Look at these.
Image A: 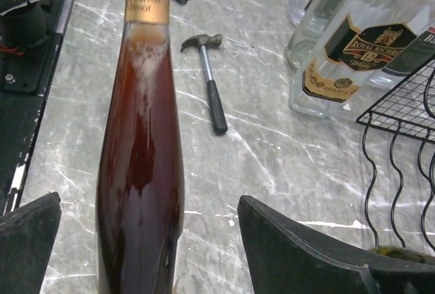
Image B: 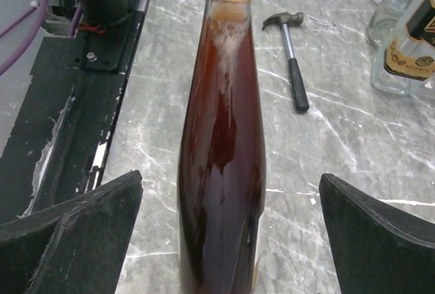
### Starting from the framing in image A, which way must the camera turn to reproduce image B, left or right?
left

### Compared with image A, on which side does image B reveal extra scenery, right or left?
left

